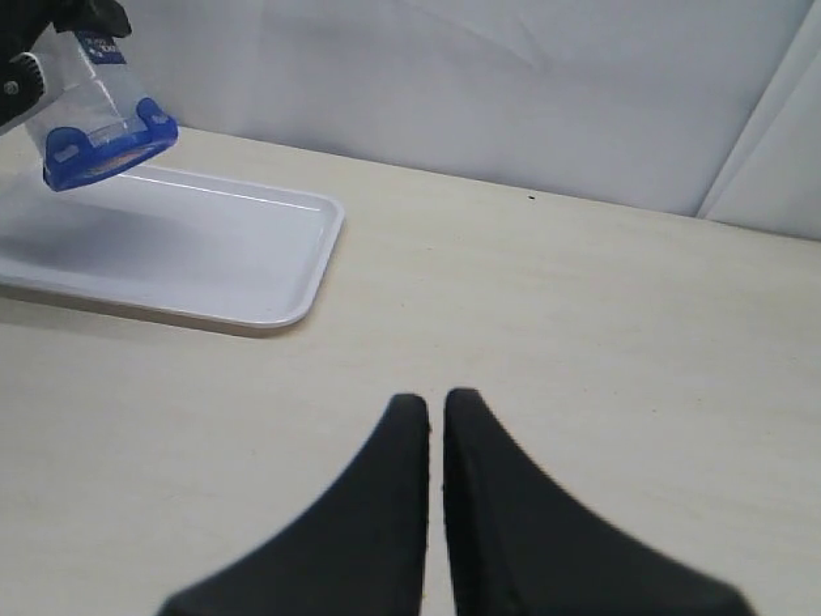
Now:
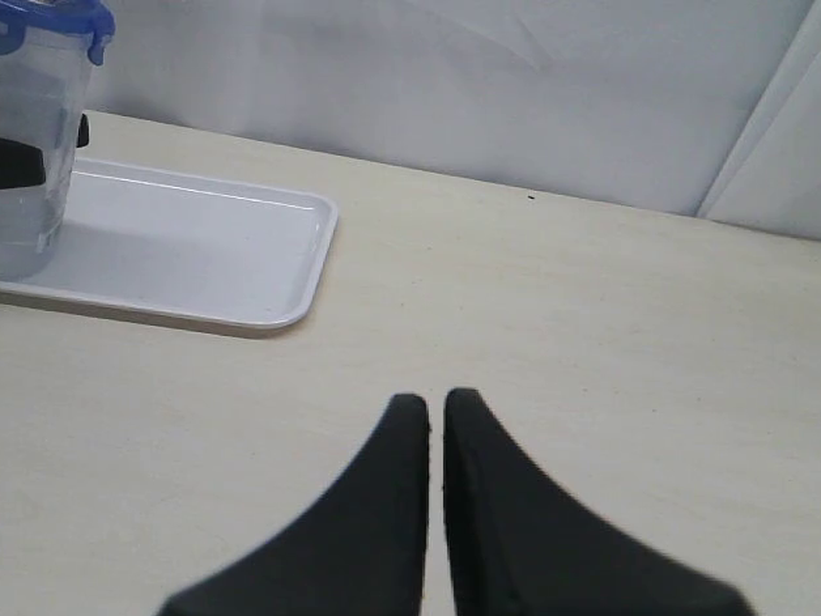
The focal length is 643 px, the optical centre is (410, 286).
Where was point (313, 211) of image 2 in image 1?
[318, 211]
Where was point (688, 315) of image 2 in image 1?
[688, 316]
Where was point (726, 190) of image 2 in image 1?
[726, 190]
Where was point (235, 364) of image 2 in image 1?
[236, 363]
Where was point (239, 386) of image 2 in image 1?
[240, 385]
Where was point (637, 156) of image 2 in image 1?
[637, 156]
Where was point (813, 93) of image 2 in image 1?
[814, 94]
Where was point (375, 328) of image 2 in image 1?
[376, 328]
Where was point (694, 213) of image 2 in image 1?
[695, 214]
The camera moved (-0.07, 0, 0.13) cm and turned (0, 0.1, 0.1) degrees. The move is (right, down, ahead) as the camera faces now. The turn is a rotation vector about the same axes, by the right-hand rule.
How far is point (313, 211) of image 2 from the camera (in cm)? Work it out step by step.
Same point in image 1: (318, 211)
Lens distortion: small
Corrected for the turn = (318, 211) rotated by (0, -0.1, -0.1) degrees = (317, 211)
Parallax in x = 317 − 313 = 4 px, too small to triangulate
Depth ≈ 57.9 cm
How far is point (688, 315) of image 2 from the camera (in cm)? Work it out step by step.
Same point in image 1: (688, 316)
Lens distortion: small
Corrected for the turn = (688, 316) rotated by (0, -0.1, -0.1) degrees = (687, 315)
Parallax in x = 687 − 688 = -1 px, too small to triangulate
Depth ≈ 53.3 cm
